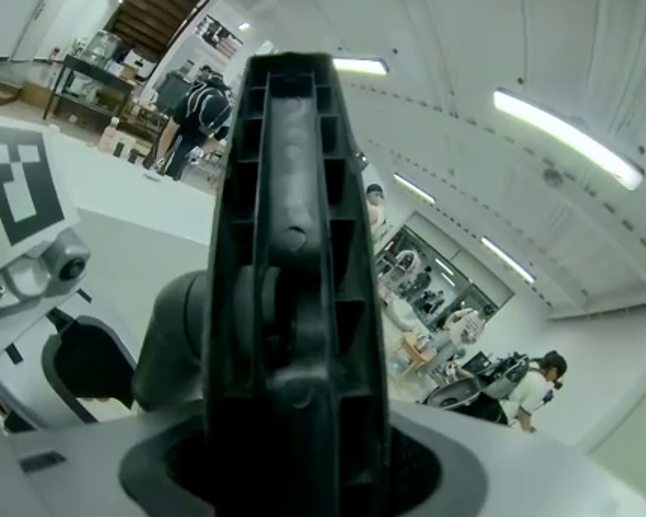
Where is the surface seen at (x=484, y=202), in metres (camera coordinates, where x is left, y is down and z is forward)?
(-2.863, -1.028, 3.625)

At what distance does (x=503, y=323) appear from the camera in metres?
3.987

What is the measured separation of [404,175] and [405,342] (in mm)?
3613

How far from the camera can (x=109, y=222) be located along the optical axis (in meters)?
0.640

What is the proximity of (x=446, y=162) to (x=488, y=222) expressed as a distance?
147.4 centimetres

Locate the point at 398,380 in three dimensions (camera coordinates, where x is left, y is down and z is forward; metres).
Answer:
(-1.014, 1.580, 2.688)

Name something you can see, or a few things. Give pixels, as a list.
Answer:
- nozzle (289, 314)

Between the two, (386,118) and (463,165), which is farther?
(386,118)

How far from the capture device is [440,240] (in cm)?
485.5

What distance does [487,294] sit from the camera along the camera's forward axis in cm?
418.1

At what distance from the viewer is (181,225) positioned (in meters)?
0.970

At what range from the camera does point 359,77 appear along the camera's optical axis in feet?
10.238

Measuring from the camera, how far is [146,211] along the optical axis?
2.764ft

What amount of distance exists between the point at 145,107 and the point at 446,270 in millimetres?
6077

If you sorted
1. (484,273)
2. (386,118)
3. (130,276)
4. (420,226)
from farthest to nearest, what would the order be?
(420,226) → (484,273) → (386,118) → (130,276)

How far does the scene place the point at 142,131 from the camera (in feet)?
8.857

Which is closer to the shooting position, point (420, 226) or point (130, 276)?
point (130, 276)

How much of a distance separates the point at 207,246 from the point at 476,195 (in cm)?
436.2
